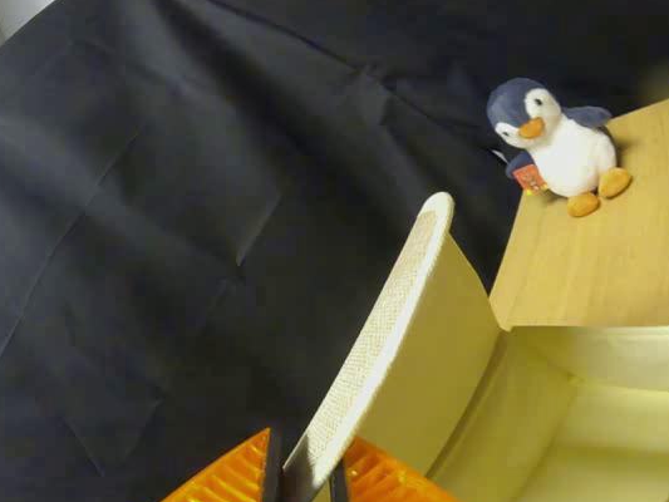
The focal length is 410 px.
The direct distance between pixel (x=605, y=96) and the storage box at (x=613, y=448) works out to 26.9 in.
The estimated depth of the storage box at (x=613, y=448) from the camera is 10.7 in.
The distance from the camera to pixel (x=226, y=67) is 33.3 in.
Of pixel (x=304, y=131) and pixel (x=605, y=96), the camera is farther from pixel (x=304, y=131).
The camera sees pixel (x=78, y=483) at a depth of 25.8 in.
The depth of pixel (x=70, y=464) is 25.8 in.
